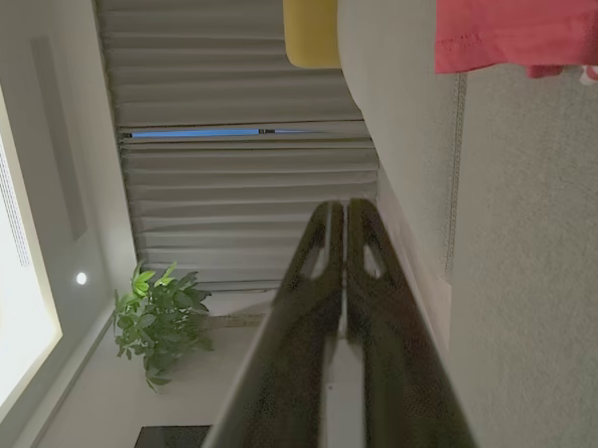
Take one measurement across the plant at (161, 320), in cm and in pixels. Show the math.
Real size ≈ 71.1 cm
Opposite edges: (118, 354), (201, 290)
Size in the image = √((201 − 118)² + (354 − 290)²) = 105 px
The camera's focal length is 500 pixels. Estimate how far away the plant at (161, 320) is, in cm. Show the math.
Distance = focal length × real size ÷ size in the image = 500 × 71.1 ÷ 105 = 338.6 cm
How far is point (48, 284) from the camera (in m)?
3.352
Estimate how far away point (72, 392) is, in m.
3.266
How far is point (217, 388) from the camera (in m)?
3.243
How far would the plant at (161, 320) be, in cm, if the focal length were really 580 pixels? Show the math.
Distance = focal length × real size ÷ size in the image = 580 × 71.1 ÷ 105 = 392.7 cm
